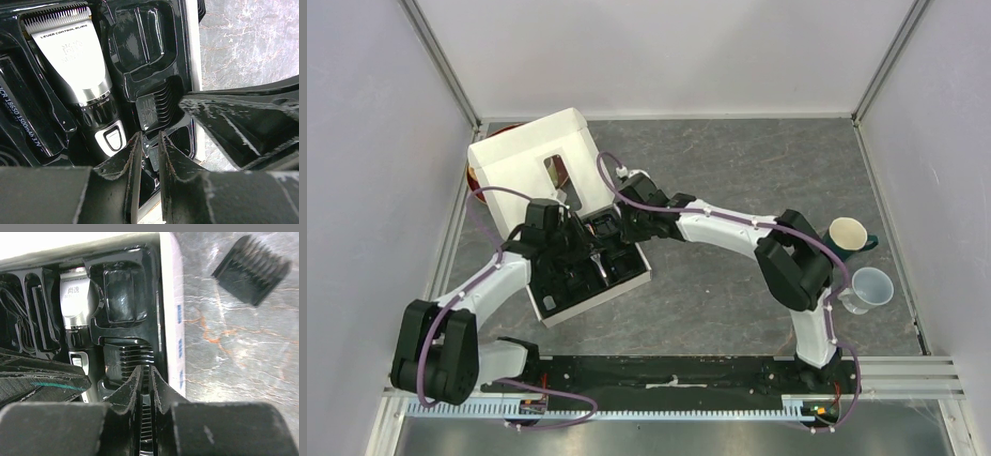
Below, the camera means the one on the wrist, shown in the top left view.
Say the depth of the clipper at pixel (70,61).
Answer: I'd estimate 117 mm.
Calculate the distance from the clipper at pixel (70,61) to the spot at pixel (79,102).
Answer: That's roughly 28 mm.
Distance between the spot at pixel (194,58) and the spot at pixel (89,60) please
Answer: It comes to 95 mm.
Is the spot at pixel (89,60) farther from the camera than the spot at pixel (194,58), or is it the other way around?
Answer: My answer is the spot at pixel (194,58).
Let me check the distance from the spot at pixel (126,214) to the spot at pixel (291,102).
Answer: About 121 mm apart.
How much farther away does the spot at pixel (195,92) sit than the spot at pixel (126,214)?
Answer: 111 mm behind.
